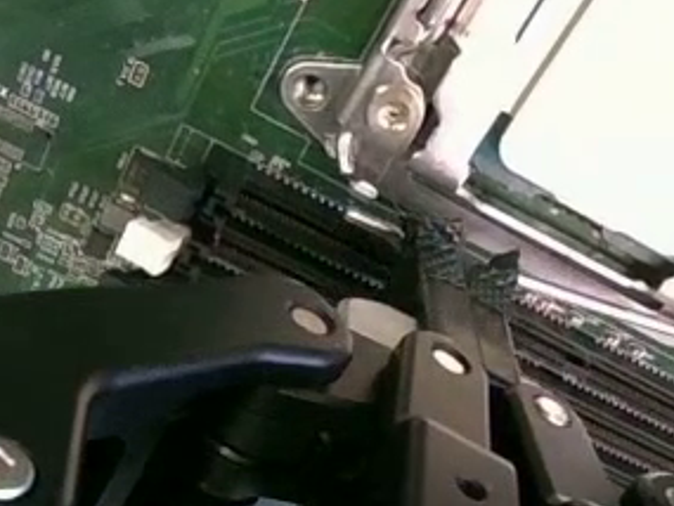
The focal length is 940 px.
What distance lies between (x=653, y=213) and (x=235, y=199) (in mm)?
67

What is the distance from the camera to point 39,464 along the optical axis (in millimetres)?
74

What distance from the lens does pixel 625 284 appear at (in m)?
0.160

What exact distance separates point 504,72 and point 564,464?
0.201 feet

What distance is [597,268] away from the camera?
0.158 meters

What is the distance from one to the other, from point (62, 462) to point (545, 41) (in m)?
0.096

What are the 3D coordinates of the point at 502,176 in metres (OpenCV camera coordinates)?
(0.027, -0.012, 0.154)

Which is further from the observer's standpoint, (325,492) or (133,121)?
(133,121)

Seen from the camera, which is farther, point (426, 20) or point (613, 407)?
point (613, 407)

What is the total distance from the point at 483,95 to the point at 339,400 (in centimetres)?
5.8

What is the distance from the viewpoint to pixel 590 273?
0.526 ft

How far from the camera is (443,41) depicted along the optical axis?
14.3cm

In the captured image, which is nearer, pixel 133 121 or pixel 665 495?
pixel 665 495

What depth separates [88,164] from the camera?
0.160m

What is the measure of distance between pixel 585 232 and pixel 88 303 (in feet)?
0.298

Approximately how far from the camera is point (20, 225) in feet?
0.547

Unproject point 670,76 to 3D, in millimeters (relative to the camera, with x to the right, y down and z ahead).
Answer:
(49, -26, 140)

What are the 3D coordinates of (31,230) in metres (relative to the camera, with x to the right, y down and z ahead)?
(-0.053, -0.004, 0.167)

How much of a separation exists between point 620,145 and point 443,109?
2.8 cm

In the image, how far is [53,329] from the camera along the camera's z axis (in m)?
0.091

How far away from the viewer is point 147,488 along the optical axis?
0.342ft

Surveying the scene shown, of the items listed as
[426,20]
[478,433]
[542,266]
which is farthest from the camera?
[542,266]

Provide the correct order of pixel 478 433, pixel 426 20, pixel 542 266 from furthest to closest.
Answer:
pixel 542 266, pixel 426 20, pixel 478 433
